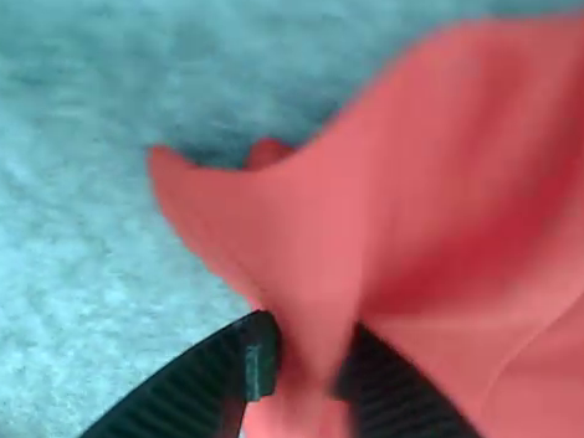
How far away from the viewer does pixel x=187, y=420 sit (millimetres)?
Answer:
94 millimetres
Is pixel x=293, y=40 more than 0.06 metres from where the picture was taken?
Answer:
yep
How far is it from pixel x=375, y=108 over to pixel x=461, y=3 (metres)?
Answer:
0.019 metres
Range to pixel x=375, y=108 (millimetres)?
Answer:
89 millimetres
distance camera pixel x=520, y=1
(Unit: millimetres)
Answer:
79 millimetres
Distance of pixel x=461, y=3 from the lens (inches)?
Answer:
3.2 inches
